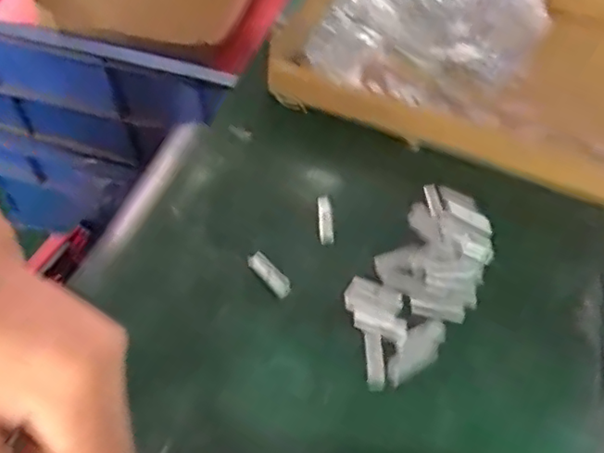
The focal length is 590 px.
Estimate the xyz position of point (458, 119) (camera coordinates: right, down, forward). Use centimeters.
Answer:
(11.3, -7.8, 42.1)

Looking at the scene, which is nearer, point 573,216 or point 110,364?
point 110,364

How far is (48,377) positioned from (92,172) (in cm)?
74.0

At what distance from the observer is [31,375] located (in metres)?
0.204

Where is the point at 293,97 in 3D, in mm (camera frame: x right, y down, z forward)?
(-6, -97, 441)

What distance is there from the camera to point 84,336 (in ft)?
0.746

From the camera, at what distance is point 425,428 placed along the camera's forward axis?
29.2 centimetres

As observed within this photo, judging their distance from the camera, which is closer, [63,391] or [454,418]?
[63,391]

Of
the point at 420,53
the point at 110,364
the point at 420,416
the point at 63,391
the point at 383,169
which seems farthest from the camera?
the point at 420,53

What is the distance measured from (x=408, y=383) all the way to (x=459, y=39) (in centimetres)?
26.4

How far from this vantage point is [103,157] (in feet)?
2.882

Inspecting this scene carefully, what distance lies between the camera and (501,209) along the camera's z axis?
0.395 meters

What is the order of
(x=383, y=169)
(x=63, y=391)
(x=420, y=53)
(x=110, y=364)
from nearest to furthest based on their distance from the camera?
(x=63, y=391) < (x=110, y=364) < (x=383, y=169) < (x=420, y=53)

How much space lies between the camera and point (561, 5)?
1.654 ft

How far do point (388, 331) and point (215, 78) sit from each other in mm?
417

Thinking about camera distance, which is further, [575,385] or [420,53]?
[420,53]

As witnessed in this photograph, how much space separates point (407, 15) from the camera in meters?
0.446

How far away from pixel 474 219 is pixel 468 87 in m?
0.141

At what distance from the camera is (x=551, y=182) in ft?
1.318

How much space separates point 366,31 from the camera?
1.601 ft

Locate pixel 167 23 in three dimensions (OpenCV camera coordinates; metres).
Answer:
(-0.213, -0.323, 0.940)

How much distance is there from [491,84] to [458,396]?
10.47 inches

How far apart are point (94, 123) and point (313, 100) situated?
493 mm
